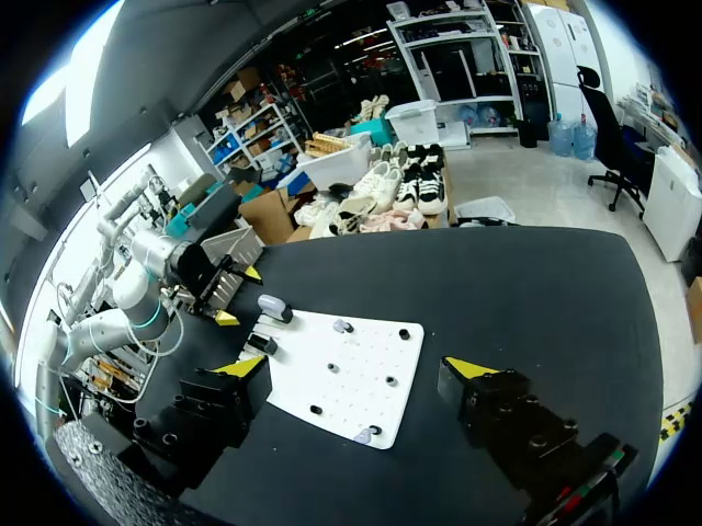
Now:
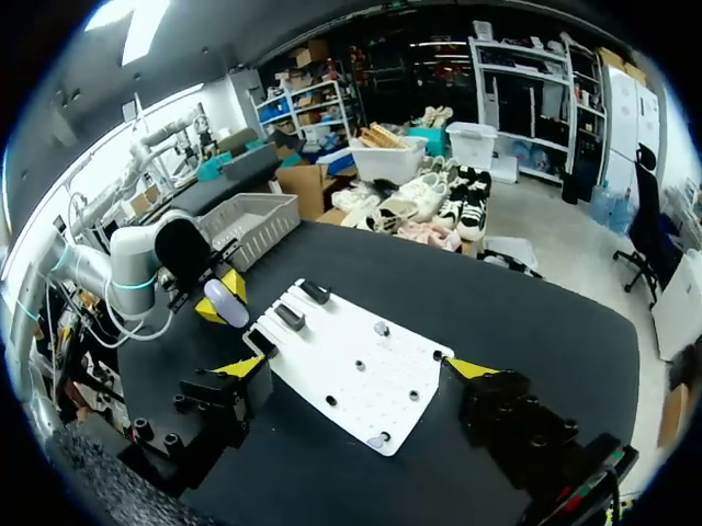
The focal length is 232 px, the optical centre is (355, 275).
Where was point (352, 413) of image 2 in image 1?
[339, 417]
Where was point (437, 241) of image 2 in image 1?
[399, 226]
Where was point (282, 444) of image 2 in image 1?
[284, 460]
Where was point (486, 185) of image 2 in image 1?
[438, 157]
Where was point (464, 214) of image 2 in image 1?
[421, 191]
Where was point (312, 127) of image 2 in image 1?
[264, 155]
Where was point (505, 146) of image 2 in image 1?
[451, 114]
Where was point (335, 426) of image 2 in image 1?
[324, 432]
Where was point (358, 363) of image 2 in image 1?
[330, 366]
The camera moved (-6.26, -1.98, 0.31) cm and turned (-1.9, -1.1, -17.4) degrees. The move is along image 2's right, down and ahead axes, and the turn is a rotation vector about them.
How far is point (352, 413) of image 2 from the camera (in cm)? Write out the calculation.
In image 1: (339, 417)
Lens distortion: too large to triangulate
Estimated depth ≈ 24.3 cm
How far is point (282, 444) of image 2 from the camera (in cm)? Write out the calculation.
In image 1: (284, 460)
Lens distortion: too large to triangulate
Estimated depth ≈ 22.7 cm
